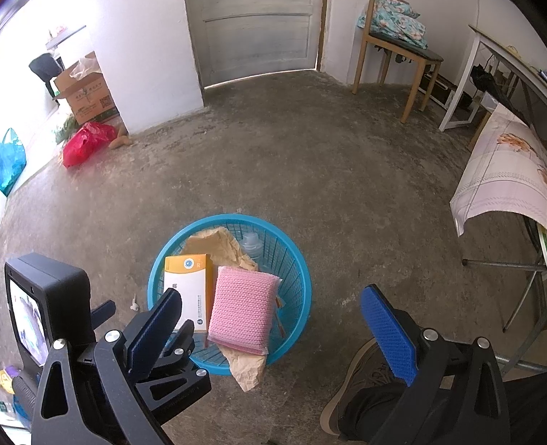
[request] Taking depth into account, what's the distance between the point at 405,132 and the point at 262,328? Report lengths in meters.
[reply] about 1.108 m
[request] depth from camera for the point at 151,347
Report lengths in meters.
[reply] about 0.075 m
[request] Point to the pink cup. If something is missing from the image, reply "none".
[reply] none
